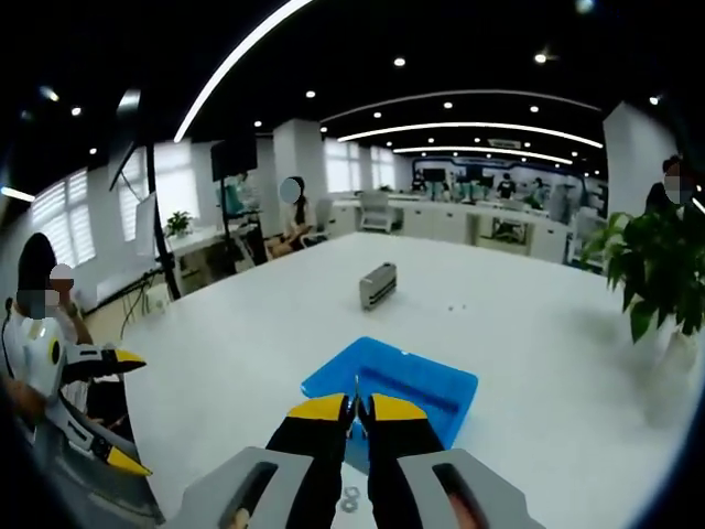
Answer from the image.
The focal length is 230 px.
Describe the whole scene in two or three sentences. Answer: A gripper with yellow-tipped jaws reaches over a large white table holding a blue container, a small grey object and a leafy green plant. Around the table is an office with desks, chairs and several people. The ceiling is dark, with long strips of light and small round lamps.
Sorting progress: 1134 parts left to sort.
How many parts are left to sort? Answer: 1134 parts
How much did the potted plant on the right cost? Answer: Can't tell from the photo.
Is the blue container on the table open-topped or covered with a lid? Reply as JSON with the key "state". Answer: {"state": "open-topped"}
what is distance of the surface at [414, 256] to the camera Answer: 81 cm
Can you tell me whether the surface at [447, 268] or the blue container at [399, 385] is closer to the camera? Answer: the blue container at [399, 385]
